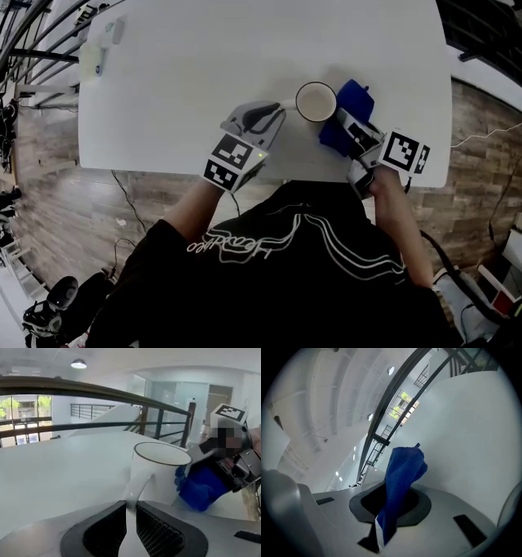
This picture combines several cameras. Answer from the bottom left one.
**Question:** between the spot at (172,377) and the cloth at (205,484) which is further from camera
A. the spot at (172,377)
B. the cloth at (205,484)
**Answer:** A

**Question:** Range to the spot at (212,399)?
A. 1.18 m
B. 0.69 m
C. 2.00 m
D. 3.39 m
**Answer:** D

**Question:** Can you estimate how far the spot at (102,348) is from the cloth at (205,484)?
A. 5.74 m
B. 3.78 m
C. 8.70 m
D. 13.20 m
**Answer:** A

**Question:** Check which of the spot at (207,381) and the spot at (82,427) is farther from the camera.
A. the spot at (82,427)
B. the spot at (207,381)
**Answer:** B

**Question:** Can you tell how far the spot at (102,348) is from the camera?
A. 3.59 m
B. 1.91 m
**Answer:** A

